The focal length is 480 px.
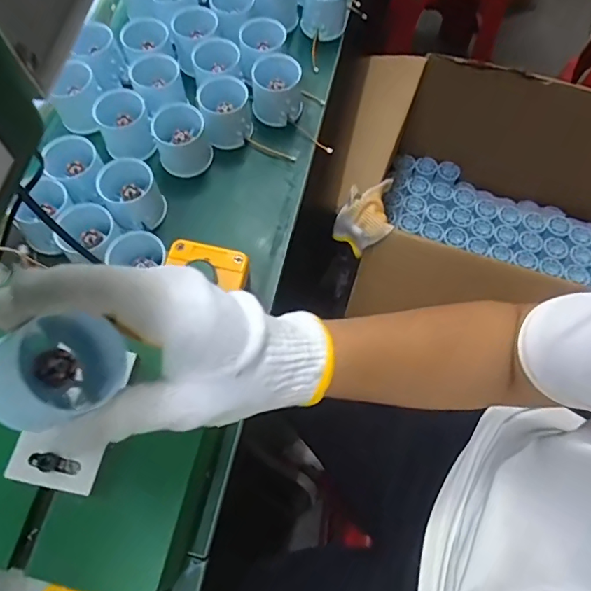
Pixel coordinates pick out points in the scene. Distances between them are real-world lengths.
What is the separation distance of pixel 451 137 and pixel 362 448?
2.972ft

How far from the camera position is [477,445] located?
500 mm

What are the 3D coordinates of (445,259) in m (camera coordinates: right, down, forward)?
(0.247, -0.060, 0.801)

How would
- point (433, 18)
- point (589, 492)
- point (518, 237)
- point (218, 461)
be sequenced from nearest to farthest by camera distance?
point (589, 492) → point (218, 461) → point (518, 237) → point (433, 18)

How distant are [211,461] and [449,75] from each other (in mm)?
976

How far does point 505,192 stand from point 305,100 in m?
0.976

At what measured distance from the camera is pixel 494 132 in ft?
3.826

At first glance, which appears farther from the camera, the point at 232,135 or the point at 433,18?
the point at 433,18

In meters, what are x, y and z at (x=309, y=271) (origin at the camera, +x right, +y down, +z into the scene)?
(0.040, -0.066, 1.335)

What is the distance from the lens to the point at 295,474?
1.021 m

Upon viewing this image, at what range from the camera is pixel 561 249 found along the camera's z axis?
1.164 meters

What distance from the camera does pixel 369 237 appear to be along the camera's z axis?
0.838 meters

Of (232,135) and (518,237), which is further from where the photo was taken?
(518,237)

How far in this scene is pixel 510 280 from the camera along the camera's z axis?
785 mm

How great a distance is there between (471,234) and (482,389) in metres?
0.876

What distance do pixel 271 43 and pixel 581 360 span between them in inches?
18.20

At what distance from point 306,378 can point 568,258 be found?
1.082 metres

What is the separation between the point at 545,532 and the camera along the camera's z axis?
361 mm

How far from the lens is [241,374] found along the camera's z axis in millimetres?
260

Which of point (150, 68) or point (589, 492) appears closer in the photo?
point (589, 492)

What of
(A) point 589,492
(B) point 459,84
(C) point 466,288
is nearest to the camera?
(A) point 589,492

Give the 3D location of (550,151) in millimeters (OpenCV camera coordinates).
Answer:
(615, -348, 1171)

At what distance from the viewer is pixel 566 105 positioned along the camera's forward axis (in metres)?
1.028
